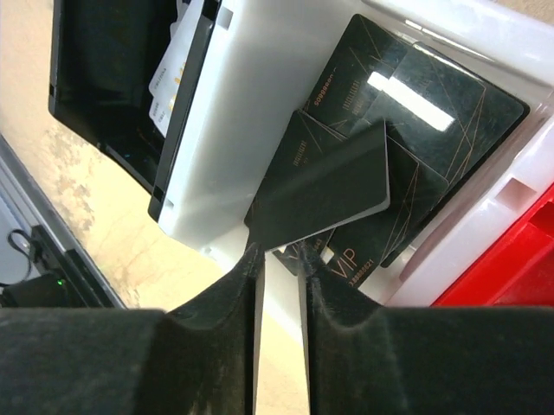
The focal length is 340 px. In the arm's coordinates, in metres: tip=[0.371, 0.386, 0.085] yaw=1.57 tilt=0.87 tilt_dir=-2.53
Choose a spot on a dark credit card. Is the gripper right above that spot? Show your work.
Dark credit card: at (325, 194)
Spot straight below the gripper: (303, 237)
Offset right in the image ≈ 0.006 m
Offset up in the image ≈ 0.020 m
Image right, in the arm's axes = (cos(yaw), sin(yaw)) = (cos(1.57), sin(1.57)) = (0.001, 1.000)
Image up, in the arm's axes = (-sin(yaw), cos(yaw)) = (-1.000, 0.001)
Move = offset right × image right + offset up × image up = 0.006 × (0.001, 1.000) + 0.020 × (-1.000, 0.001) = (-0.020, 0.006) m
Goal = tip + move = (0.371, 0.386) + (-0.020, 0.006) = (0.351, 0.392) m
Distance to move = √((-0.020)² + 0.006²) = 0.021 m
Lined up (within 0.02 m)? 0.021 ≥ 0.02, so no
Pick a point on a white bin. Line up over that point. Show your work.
White bin: at (252, 113)
Spot straight below the gripper: (303, 237)
Offset right in the image ≈ -0.026 m
Offset up in the image ≈ 0.059 m
Image right, in the arm's axes = (cos(yaw), sin(yaw)) = (cos(1.57), sin(1.57)) = (0.001, 1.000)
Image up, in the arm's axes = (-sin(yaw), cos(yaw)) = (-1.000, 0.001)
Move = offset right × image right + offset up × image up = -0.026 × (0.001, 1.000) + 0.059 × (-1.000, 0.001) = (-0.059, -0.026) m
Goal = tip + move = (0.371, 0.386) + (-0.059, -0.026) = (0.312, 0.360) m
Distance to move = √((-0.059)² + (-0.026)²) = 0.064 m
Lined up before moving (within 0.02 m)? 0.064 ≥ 0.02, so no
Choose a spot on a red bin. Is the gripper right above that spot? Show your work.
Red bin: at (510, 268)
Spot straight below the gripper: (303, 237)
Offset right in the image ≈ 0.084 m
Offset up in the image ≈ 0.013 m (measured in the arm's xy plane; from this camera angle, the point appears below the landing spot)
Image right, in the arm's axes = (cos(yaw), sin(yaw)) = (cos(1.57), sin(1.57)) = (0.001, 1.000)
Image up, in the arm's axes = (-sin(yaw), cos(yaw)) = (-1.000, 0.001)
Move = offset right × image right + offset up × image up = 0.084 × (0.001, 1.000) + 0.013 × (-1.000, 0.001) = (-0.013, 0.084) m
Goal = tip + move = (0.371, 0.386) + (-0.013, 0.084) = (0.358, 0.470) m
Distance to move = √((-0.013)² + 0.084²) = 0.085 m
Lined up (within 0.02 m)? 0.085 ≥ 0.02, so no
